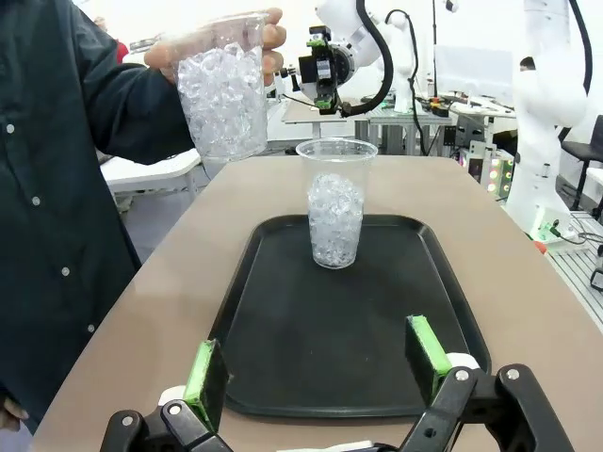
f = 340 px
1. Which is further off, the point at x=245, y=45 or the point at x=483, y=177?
The point at x=483, y=177.
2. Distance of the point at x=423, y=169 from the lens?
74.8 cm.
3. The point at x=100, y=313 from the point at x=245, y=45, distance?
39.2 cm.
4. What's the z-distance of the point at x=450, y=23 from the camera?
253.2 cm.
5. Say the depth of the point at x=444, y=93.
227.8 cm.
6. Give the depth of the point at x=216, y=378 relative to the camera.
12.2 cm.
